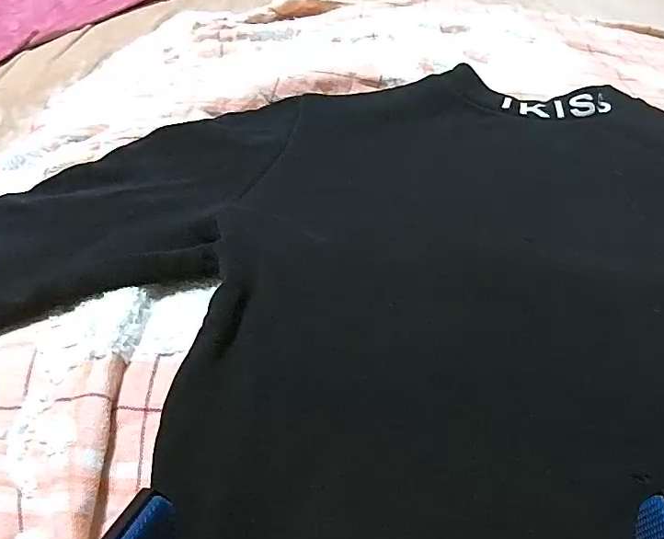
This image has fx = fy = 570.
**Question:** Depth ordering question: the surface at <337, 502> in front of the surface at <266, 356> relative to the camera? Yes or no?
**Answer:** Yes.

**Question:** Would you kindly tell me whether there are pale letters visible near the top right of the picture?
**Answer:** Yes, there are.

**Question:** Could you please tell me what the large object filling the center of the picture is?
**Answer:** It is a black long-sleeved top with a high collar.

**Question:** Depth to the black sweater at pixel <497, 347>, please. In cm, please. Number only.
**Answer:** 23.0

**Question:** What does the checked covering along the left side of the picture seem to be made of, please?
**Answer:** It seems to be made of soft, fuzzy fabric.

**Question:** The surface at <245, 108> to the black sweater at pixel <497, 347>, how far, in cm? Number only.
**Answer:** 27.6

